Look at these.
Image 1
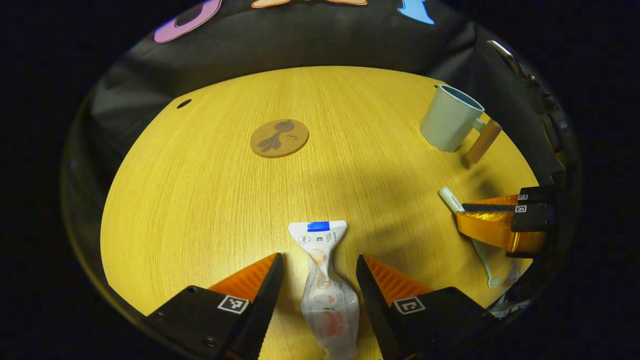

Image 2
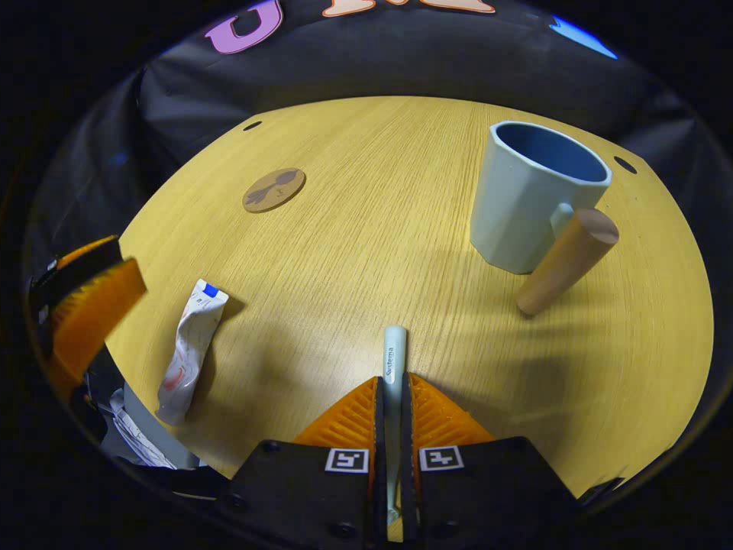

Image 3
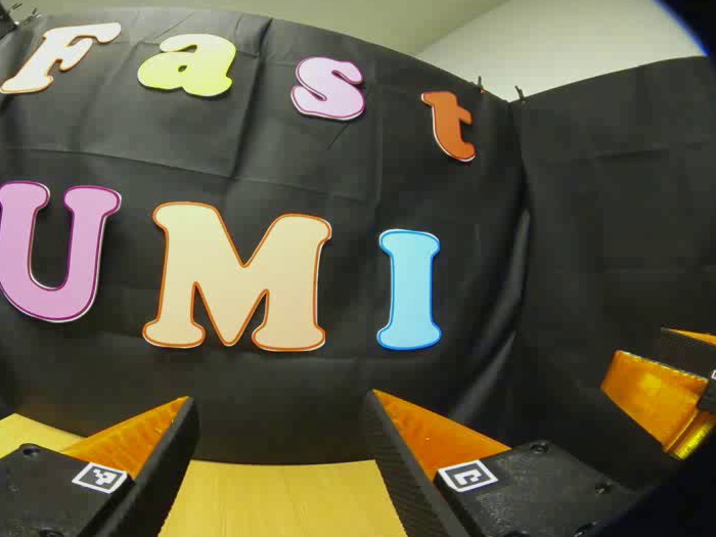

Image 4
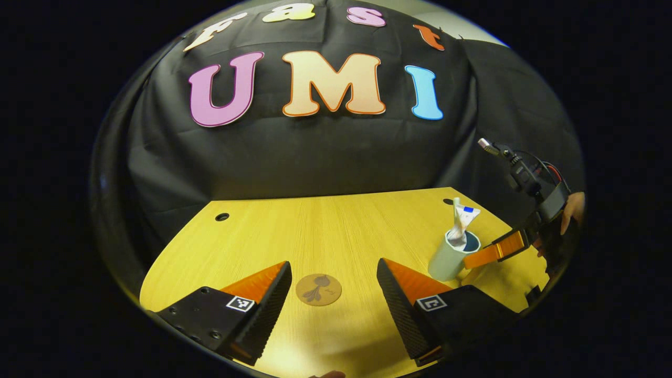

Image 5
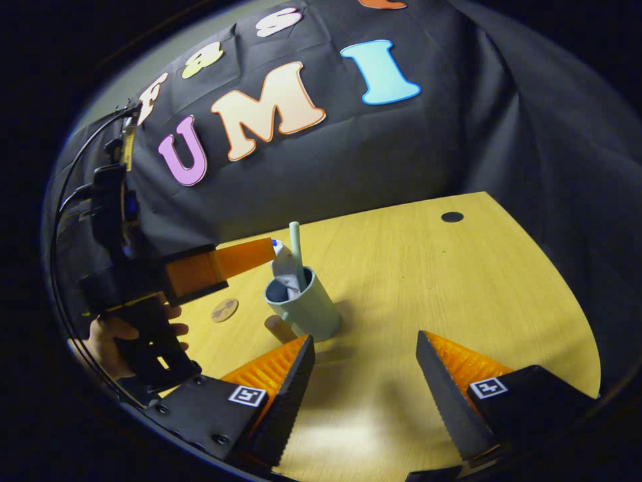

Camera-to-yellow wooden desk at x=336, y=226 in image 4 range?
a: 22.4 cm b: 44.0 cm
b
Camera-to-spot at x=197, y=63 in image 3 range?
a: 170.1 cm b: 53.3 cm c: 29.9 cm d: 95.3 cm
b
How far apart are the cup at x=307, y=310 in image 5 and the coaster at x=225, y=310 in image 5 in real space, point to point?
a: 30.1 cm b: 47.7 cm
a
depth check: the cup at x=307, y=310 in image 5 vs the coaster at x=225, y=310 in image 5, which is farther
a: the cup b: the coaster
b
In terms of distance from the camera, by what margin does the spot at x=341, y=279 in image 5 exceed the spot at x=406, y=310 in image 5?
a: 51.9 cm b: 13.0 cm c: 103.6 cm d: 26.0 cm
b
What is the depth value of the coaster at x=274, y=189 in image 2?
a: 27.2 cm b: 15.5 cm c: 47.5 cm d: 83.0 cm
a
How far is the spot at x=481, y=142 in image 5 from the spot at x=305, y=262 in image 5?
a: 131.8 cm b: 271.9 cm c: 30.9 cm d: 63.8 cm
d
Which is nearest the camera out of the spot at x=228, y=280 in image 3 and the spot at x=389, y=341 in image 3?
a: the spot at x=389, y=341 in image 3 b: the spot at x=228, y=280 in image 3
b
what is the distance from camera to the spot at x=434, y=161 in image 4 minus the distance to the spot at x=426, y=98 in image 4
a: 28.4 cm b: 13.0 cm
b
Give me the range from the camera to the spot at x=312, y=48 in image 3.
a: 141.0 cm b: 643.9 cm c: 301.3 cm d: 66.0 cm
d
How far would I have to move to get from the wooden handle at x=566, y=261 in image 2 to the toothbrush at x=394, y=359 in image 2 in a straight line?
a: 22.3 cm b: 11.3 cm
b
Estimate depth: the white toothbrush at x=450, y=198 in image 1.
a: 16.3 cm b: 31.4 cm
a
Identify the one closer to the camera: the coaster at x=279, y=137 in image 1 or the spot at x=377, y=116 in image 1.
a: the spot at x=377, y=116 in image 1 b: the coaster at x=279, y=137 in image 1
b
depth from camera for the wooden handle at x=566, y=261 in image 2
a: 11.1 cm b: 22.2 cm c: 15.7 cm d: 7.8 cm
d
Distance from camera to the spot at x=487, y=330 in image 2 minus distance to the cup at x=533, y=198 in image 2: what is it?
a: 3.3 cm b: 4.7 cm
b
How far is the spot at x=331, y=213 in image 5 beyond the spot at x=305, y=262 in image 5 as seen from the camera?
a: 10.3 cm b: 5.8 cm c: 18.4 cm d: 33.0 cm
c
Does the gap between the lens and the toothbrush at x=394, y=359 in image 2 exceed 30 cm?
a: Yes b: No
b
